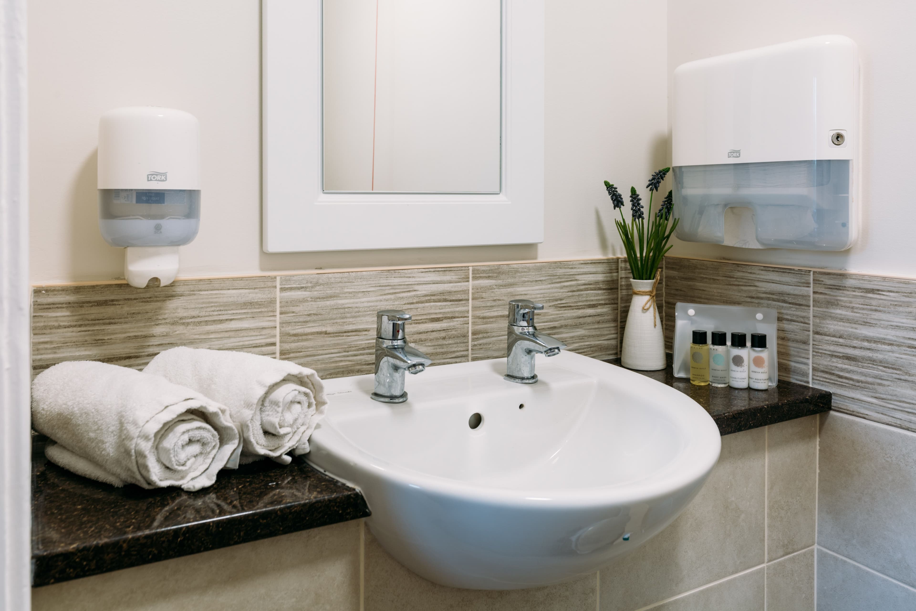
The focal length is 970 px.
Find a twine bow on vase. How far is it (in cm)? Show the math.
Position in the image: (650, 298)
Edges: (652, 325), (655, 272)
Apparent size = √((655 − 652)² + (325 − 272)²) = 53 px
Physical size ≈ 7.6 cm
Distance = focal length × physical size ÷ apparent size = 970 × 7.6 ÷ 53 = 139.1 cm
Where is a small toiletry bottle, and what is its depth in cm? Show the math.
Position in the image: (738, 361)
Edges: (737, 387), (738, 333)
Apparent size = √((738 − 737)² + (387 − 333)²) = 54 px
Physical size ≈ 7.4 cm
Distance = focal length × physical size ÷ apparent size = 970 × 7.4 ÷ 54 = 132.9 cm
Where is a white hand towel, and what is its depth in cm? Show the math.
Position in the image: (131, 427)
Edges: (32, 399), (232, 452)
Apparent size = √((232 − 32)² + (452 − 399)²) = 207 px
Physical size ≈ 20.3 cm
Distance = focal length × physical size ÷ apparent size = 970 × 20.3 ÷ 207 = 95.1 cm
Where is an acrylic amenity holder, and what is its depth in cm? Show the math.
Position in the image: (722, 323)
Edges: (674, 330), (775, 331)
Apparent size = √((775 − 674)² + (331 − 330)²) = 101 px
Physical size ≈ 14.0 cm
Distance = focal length × physical size ÷ apparent size = 970 × 14.0 ÷ 101 = 134.5 cm
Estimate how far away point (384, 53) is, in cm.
123.6
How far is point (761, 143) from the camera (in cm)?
127.4
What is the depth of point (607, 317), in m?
1.456
